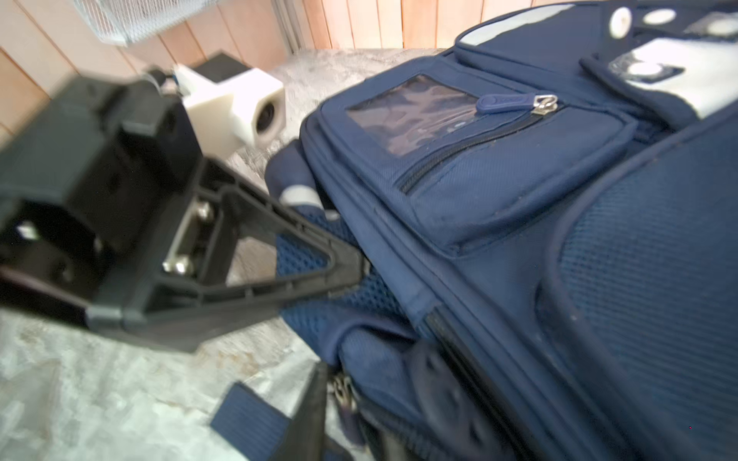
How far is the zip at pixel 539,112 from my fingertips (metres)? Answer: 0.159 m.
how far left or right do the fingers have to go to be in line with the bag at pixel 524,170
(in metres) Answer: 0.076 m to the right, more or less.
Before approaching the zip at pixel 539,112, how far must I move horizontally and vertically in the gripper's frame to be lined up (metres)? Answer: The gripper should go 0.106 m to the right and 0.076 m up.
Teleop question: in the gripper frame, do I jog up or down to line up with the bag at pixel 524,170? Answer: You'd move up.
